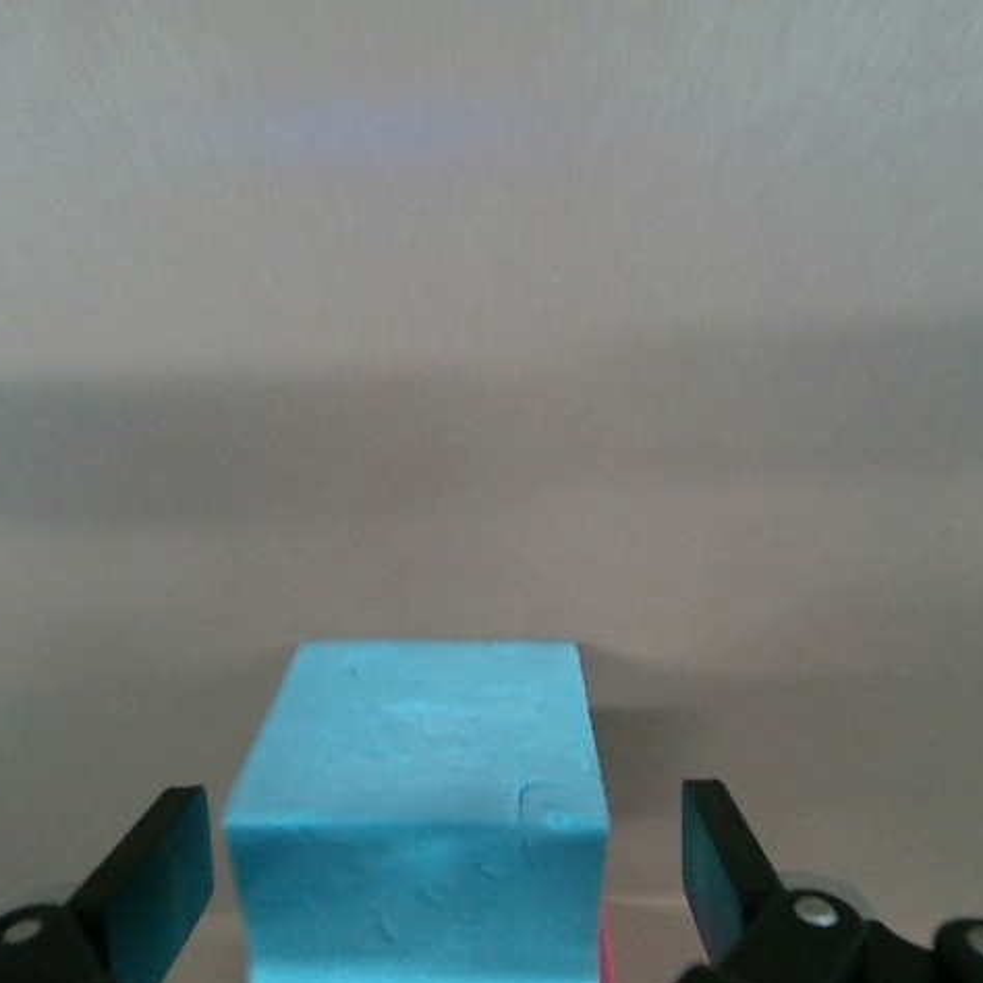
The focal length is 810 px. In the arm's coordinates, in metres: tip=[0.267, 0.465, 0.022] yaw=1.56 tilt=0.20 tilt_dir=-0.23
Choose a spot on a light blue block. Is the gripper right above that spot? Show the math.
Light blue block: at (417, 828)
Where the gripper would land: (449, 793)
Gap right in the image ≈ -0.002 m
Gap up in the image ≈ 0.017 m (measured parallel to the ground, though from here the point appears below the landing spot)
Image right, in the arm's axes = (cos(yaw), sin(yaw)) = (cos(1.56), sin(1.56)) = (0.011, 1.000)
Image up, in the arm's axes = (-sin(yaw), cos(yaw)) = (-1.000, 0.011)
Move = gap right · image right + gap up · image up = -0.002 · (0.011, 1.000) + 0.017 · (-1.000, 0.011) = (-0.017, -0.002) m
Goal = tip + move = (0.267, 0.465) + (-0.017, -0.002) = (0.250, 0.463) m
Length of the move = √((-0.017)² + (-0.002)²) = 0.017 m
Lined up (within 0.02 m)? 0.017 < 0.02, so yes
